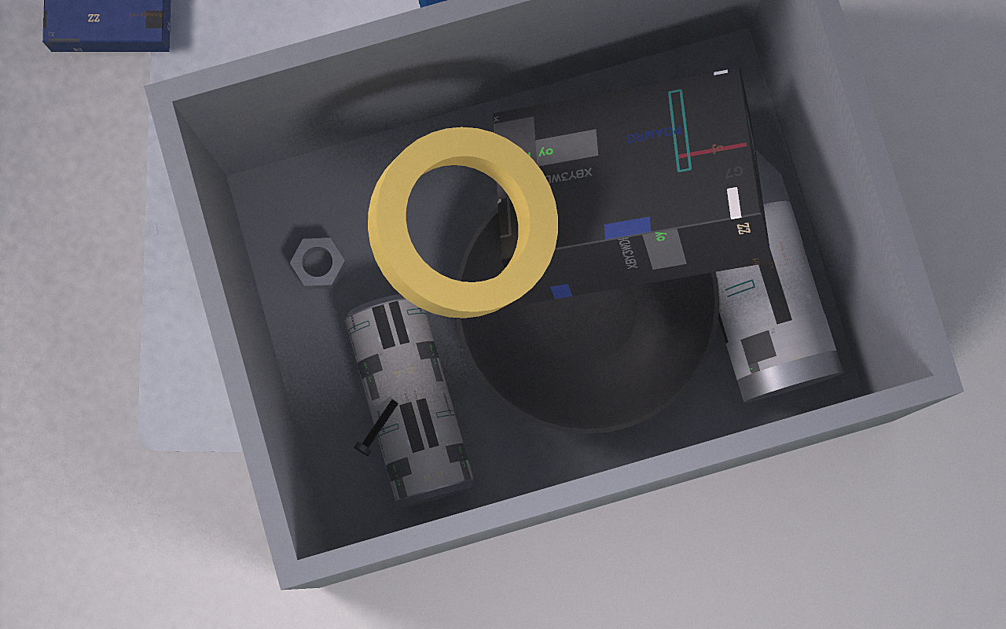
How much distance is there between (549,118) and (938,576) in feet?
1.318

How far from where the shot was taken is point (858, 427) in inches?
49.01

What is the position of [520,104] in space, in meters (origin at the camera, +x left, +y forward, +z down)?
(-0.012, 1.378, -0.144)

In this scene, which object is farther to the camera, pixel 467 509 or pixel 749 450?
pixel 467 509

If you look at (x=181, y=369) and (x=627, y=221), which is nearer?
(x=627, y=221)

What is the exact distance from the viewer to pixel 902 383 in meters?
1.222

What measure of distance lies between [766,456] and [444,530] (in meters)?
0.273

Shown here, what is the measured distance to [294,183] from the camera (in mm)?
1372

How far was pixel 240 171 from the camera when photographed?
1373 millimetres

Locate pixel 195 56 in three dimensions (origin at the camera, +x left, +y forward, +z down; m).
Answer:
(0.213, 1.387, -0.178)

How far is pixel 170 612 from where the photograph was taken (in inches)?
52.71

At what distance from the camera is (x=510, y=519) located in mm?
1125

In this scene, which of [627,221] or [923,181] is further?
[923,181]

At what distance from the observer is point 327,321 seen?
1.360 meters

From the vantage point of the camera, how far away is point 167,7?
1.380 metres

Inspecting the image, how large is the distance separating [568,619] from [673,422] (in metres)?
0.149

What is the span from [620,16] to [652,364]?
235 mm
